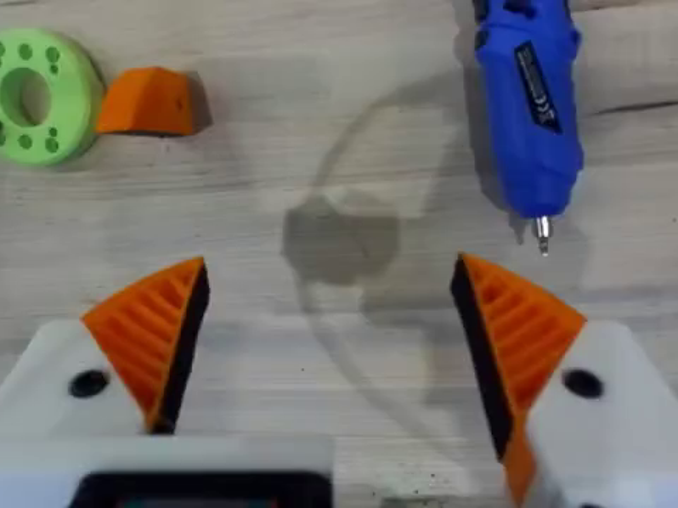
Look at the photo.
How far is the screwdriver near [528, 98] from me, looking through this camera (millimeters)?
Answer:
278 mm
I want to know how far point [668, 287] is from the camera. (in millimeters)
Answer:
332 mm
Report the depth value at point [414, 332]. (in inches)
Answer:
14.0 in
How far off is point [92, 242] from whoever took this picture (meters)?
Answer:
0.368 m
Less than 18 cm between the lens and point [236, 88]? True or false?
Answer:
false
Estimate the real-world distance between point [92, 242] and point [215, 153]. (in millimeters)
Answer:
114 mm
